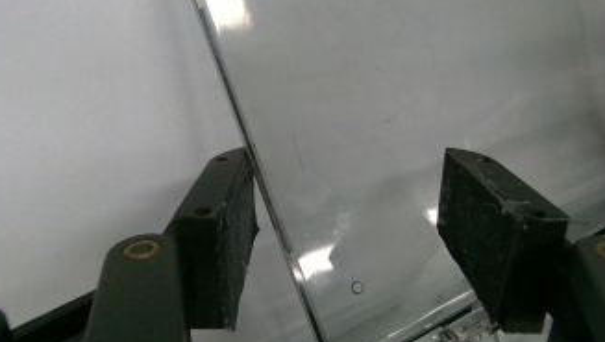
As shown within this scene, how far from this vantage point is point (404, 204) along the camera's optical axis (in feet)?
0.48

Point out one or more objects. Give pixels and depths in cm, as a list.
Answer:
- raised lid (398, 91): 14.7 cm

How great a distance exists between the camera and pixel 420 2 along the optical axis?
0.15 m

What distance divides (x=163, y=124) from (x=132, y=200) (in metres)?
0.02

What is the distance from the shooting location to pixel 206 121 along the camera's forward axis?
12.2cm

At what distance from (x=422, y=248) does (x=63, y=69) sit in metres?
0.13

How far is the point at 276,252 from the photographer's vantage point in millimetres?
127

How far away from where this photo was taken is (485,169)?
0.09 m

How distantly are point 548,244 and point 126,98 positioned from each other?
10.9 centimetres

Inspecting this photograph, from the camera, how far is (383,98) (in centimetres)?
14.4

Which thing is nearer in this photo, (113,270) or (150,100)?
(113,270)

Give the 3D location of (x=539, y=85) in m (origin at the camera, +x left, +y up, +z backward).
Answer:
(-0.103, 0.037, -0.173)

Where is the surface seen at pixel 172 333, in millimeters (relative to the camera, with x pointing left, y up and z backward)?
(16, -20, -50)

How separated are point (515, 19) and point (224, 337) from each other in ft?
0.56

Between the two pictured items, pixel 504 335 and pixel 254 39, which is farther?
pixel 504 335

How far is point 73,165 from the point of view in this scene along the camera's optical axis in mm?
110

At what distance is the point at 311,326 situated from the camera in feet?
0.42

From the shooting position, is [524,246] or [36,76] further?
[36,76]
